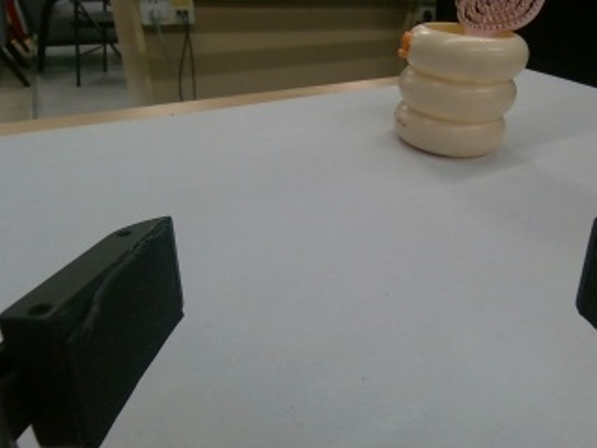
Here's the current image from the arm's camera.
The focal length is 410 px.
- Depth of the cup from the viewer? Tell me briefly.
- That's 32.8 centimetres.
- How far should the jaws open to grab the cup? Tell me briefly.
- I'd say 9.6 centimetres.
